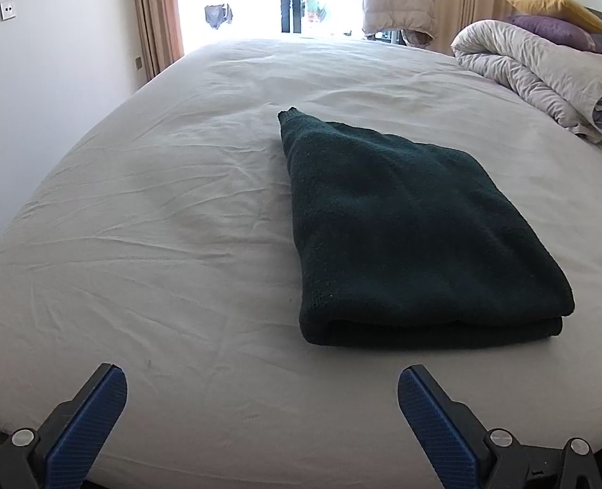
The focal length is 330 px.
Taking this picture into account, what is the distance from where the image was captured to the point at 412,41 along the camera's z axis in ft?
6.09

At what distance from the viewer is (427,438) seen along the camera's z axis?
8.6 centimetres

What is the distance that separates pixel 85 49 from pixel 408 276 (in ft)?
6.47

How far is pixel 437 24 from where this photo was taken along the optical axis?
5.745 feet

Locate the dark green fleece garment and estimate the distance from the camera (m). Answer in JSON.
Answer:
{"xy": [406, 227], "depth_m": 0.254}

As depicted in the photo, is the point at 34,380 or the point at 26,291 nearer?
the point at 34,380

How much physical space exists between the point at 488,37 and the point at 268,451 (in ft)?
5.07

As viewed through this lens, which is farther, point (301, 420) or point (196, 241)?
point (196, 241)

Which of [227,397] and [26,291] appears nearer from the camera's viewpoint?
[227,397]

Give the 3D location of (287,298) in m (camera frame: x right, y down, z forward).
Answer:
(-0.010, 0.040, 0.244)

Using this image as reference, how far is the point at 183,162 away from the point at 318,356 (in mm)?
300

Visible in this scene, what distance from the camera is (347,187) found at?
287mm

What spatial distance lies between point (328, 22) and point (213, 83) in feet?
9.78

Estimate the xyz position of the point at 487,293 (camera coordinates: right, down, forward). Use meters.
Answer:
(0.143, 0.034, 0.221)

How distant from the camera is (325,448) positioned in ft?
0.54

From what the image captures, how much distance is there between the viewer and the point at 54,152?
1207mm

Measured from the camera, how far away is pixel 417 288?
0.718 feet

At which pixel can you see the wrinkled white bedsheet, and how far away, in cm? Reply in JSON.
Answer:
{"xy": [166, 249], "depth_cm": 27.5}

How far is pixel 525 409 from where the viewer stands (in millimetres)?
178
